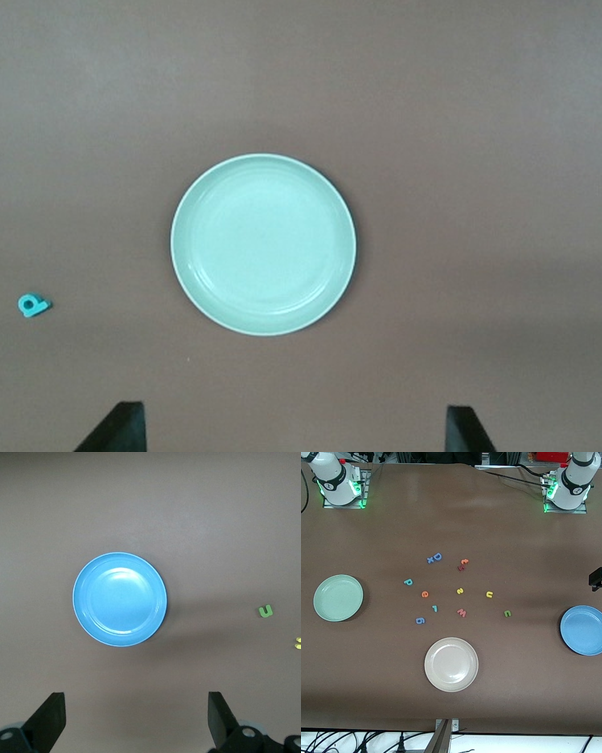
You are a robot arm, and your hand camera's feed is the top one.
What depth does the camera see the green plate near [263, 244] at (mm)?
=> 569 mm
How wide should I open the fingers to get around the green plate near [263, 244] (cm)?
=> 19.9 cm
